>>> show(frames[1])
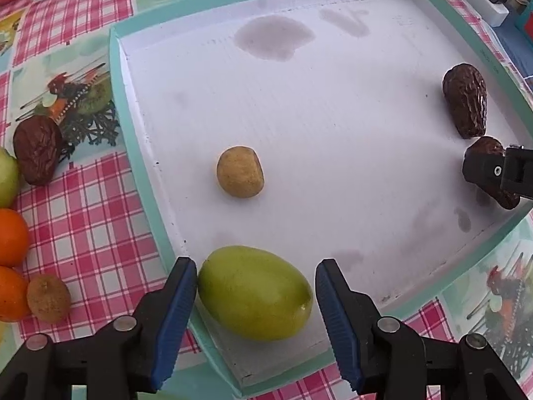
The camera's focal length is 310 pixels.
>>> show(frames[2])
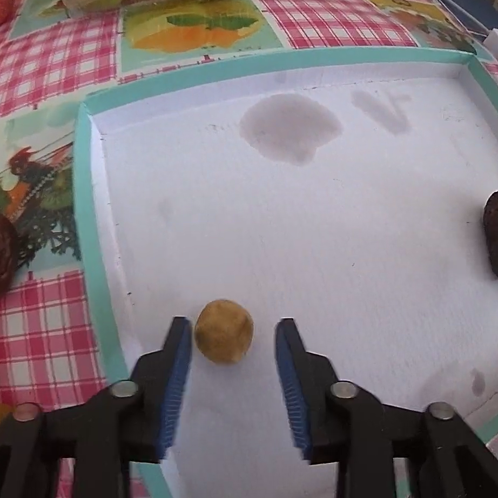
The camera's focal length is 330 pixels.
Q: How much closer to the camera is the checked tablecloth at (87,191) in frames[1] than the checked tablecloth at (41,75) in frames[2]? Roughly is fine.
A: 32 mm
